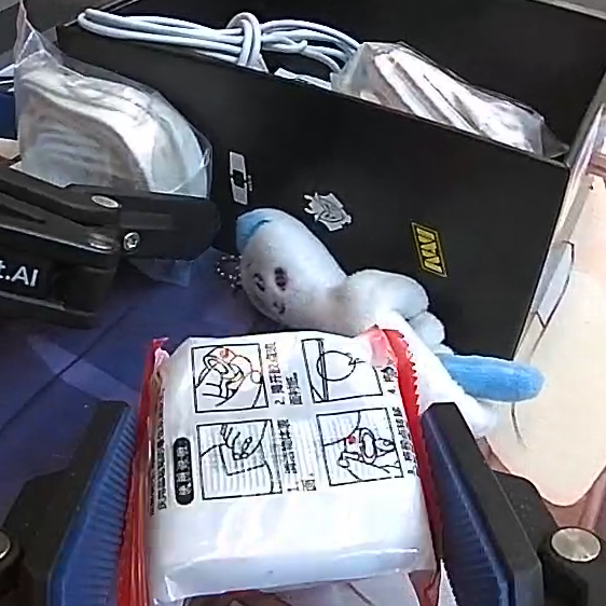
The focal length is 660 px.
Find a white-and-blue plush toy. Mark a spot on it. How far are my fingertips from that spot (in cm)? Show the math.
Where the fingertips would meet: pixel (284, 440), depth: about 12.9 cm
White-and-blue plush toy: pixel (291, 277), depth: about 18.2 cm
Forward = object depth - fingertip depth = 18.2 - 12.9 = 5.3 cm
Right of the fingertips: about 0.2 cm
Down from the fingertips: about -3.1 cm
Straight-line distance = sqrt(forward^2 + right^2 + down^2) = sqrt(5.3^2 + 0.2^2 + (-3.1)^2) = 6.1 cm
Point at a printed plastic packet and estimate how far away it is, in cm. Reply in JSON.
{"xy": [279, 467], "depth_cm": 10.2}
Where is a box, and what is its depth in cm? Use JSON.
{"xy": [453, 209], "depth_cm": 16.7}
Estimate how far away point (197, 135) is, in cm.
20.3
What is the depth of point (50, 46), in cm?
21.1
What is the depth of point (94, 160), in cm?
20.4
